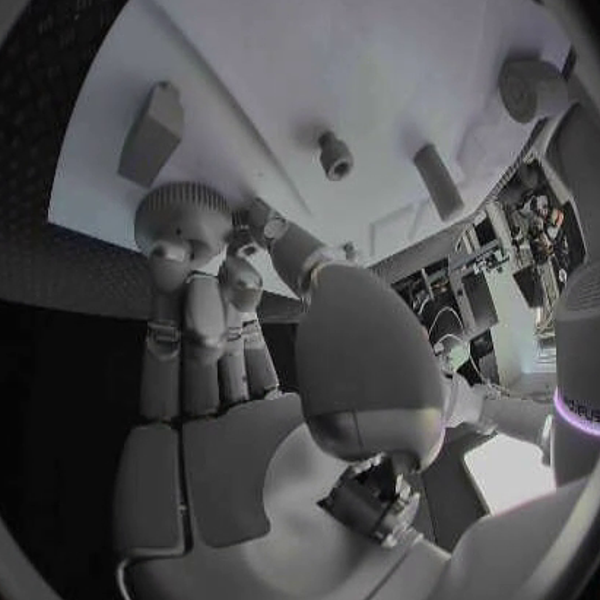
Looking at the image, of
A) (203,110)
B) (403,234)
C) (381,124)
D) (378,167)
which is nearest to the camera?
(203,110)

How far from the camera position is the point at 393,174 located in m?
0.120

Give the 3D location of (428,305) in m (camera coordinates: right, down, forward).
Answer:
(0.944, 0.047, 1.284)

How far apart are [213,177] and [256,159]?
23 mm

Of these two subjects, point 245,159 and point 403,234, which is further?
point 403,234

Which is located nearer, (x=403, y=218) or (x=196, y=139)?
(x=196, y=139)

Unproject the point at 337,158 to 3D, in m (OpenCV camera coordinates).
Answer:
(0.015, -0.043, 0.067)

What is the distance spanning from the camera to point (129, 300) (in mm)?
172

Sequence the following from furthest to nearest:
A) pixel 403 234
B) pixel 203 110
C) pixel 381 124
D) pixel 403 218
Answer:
1. pixel 403 234
2. pixel 403 218
3. pixel 381 124
4. pixel 203 110

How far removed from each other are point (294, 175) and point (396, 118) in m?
0.059

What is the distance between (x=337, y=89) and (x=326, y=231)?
0.417 ft

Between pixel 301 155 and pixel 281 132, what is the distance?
0.66 inches

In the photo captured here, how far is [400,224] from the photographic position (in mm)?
208

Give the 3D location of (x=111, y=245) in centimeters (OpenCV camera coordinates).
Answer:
(-13.4, -2.9, 9.8)

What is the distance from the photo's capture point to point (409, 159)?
0.355 ft

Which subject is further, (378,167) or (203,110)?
(378,167)

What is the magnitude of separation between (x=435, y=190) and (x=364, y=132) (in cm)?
5.1

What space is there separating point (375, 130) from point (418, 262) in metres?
0.554

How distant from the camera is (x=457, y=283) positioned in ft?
3.549

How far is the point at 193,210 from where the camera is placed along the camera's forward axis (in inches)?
3.34

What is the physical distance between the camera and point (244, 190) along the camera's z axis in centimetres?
10.4

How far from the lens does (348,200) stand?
0.137m

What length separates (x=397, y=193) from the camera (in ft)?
0.496
